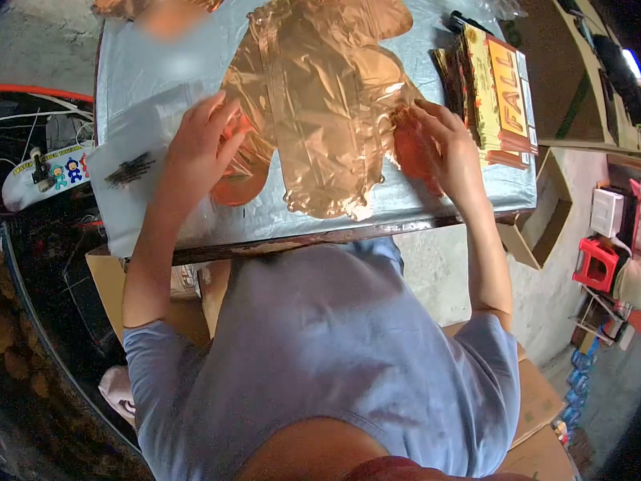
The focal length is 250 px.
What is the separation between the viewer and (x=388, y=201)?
1.211 feet

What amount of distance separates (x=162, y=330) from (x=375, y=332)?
0.259 metres

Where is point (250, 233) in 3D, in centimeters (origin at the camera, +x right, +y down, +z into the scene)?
(-10.9, -1.2, 37.5)

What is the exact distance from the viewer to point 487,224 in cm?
27.3

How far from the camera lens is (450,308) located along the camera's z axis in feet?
4.231

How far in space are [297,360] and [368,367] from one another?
2.54 inches

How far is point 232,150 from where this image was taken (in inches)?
10.56

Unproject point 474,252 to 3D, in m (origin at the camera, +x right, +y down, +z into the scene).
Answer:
(0.220, 0.018, 0.300)

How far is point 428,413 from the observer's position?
6.17 inches

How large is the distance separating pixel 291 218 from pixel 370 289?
0.559 feet

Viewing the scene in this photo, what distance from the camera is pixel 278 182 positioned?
1.170ft

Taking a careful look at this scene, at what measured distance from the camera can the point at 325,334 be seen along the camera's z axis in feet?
0.732

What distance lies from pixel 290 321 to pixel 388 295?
10.6cm

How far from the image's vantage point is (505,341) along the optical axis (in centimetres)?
23.3

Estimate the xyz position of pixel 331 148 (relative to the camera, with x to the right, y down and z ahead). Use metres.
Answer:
(0.018, -0.135, 0.346)

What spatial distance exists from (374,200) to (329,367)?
25.3 centimetres

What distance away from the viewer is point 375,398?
0.168m
